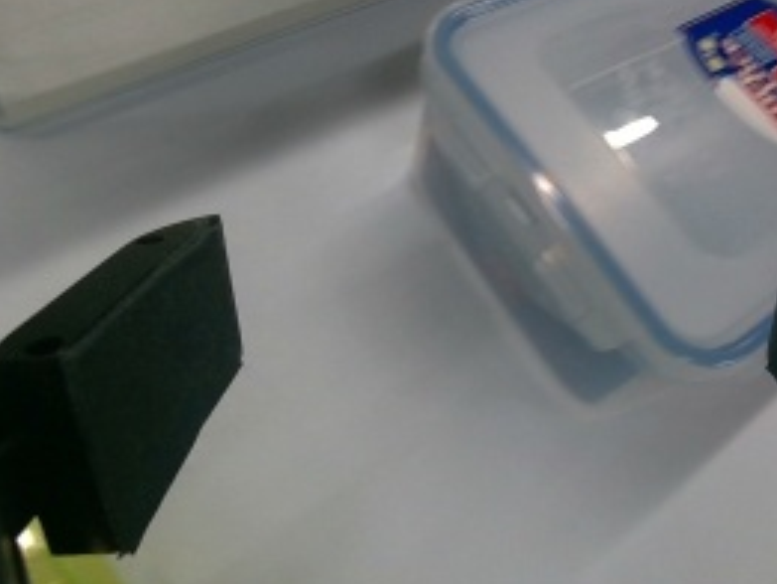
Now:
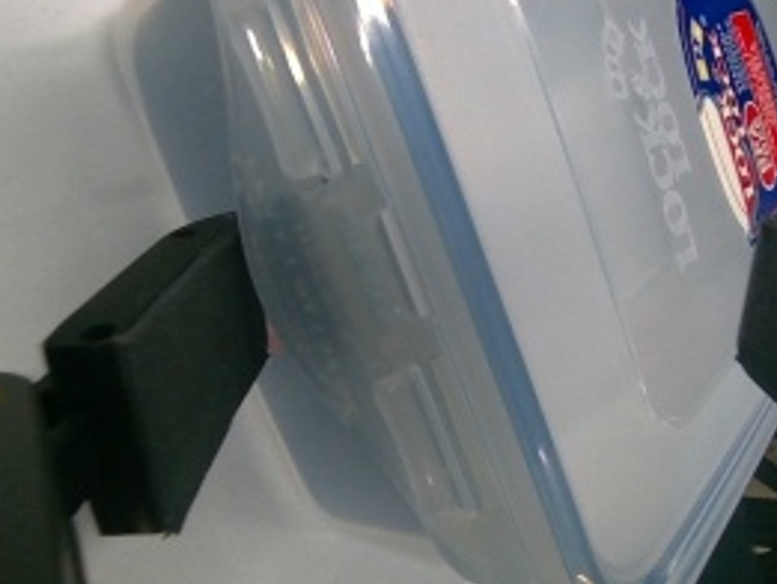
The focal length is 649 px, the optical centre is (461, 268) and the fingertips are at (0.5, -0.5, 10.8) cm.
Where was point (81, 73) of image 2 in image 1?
[401, 197]
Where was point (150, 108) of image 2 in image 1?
[433, 199]
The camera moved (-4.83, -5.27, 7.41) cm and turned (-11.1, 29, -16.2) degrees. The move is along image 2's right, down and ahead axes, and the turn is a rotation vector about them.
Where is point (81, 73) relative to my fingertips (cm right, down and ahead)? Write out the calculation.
In image 1: (401, 197)
Lens distortion: small
With the camera's turn undone = (401, 197) rotated by (11.1, -29, 16.2) degrees = (61, -36)
Shift in y = -36 - 73 = -109 px
Pixels from centre = -36 - 268 = -304 px
Depth = (focal length × move down - pixels from centre × move ahead) / shift = (649 × (-5.27) - (-304) × 7.41) / (-109) = (-3420.23 - (-2252.64)) / (-109) = -1167.59 / (-109) = 10.7 cm
Right of the camera = (x - centre x) × depth / focal length = (81 - 461) × 10.7 / 649 = -6.3 cm
Down from the camera = (y - centre y) × depth / focal length = (73 - 268) × 10.7 / 649 = -3.2 cm
Offset = (right, down, depth) - fingertips = (-6.3, -3.2, 10.7) - (0.5, -0.5, 10.8) = (-6.8, -2.7, -0.1) cm
Is that point where the fingertips would close? no
